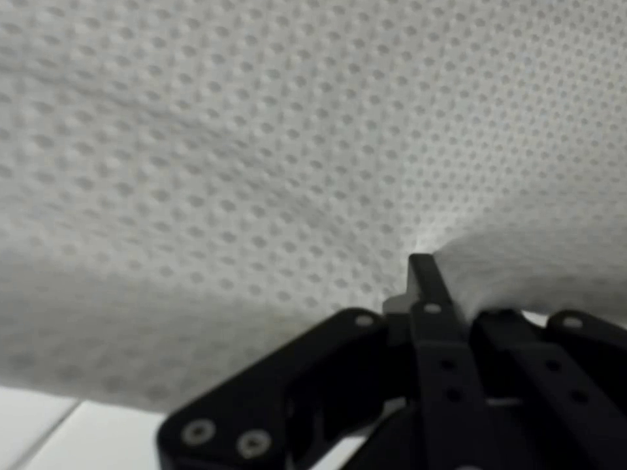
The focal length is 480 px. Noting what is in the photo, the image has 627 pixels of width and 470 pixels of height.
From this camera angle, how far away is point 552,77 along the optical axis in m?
0.207

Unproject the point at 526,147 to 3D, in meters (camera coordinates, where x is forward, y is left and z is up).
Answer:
(0.205, -0.094, 0.038)

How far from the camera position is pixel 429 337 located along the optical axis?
0.354ft

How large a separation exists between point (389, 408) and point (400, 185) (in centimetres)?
10.1

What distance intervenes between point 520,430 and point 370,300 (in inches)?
3.86

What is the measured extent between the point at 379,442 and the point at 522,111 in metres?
0.171

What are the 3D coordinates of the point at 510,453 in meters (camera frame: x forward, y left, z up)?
(0.079, -0.034, -0.037)

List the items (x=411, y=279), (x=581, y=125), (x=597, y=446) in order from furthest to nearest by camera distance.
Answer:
(x=581, y=125)
(x=411, y=279)
(x=597, y=446)

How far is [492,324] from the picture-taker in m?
0.117

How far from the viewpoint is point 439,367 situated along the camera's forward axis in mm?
93

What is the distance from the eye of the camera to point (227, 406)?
0.090 metres

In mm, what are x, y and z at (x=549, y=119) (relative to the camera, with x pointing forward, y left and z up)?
(207, -105, 52)

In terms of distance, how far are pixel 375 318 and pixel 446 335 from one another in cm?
1.8

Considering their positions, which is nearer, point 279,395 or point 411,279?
point 279,395

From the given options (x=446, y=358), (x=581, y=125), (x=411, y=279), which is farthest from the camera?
(x=581, y=125)

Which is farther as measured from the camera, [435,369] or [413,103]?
[413,103]

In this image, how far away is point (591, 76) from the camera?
0.210 meters

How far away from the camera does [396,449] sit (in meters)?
0.082

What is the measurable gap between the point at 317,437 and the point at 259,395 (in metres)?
0.020

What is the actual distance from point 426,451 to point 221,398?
0.041 meters

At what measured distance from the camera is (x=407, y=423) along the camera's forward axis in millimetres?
87

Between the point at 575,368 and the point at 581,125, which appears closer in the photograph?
the point at 575,368

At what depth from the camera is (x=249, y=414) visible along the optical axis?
0.290ft
